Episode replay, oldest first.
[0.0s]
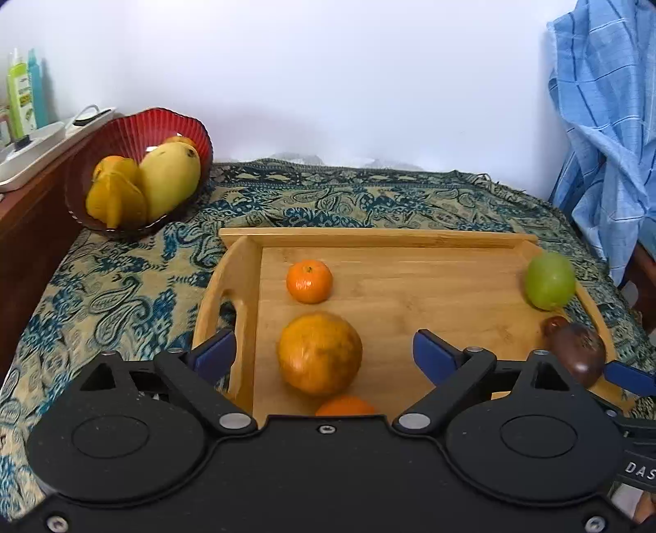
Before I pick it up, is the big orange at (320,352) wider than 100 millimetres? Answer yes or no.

no

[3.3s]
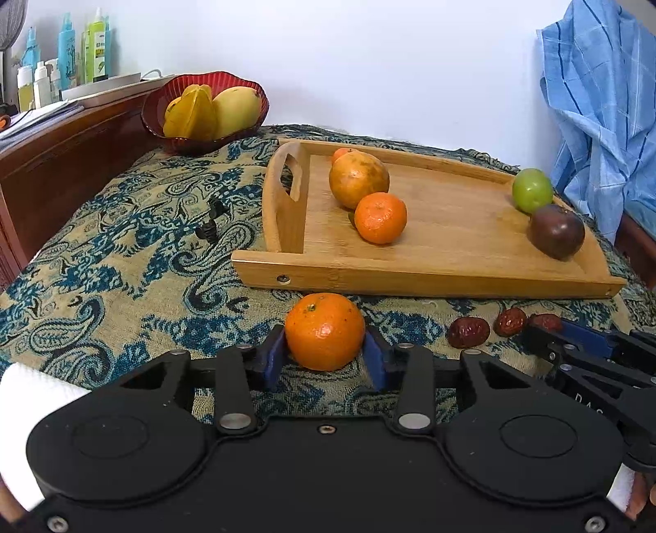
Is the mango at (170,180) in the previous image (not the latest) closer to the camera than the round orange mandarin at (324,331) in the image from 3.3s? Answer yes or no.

no

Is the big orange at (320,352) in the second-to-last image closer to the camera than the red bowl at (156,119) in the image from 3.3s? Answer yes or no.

yes

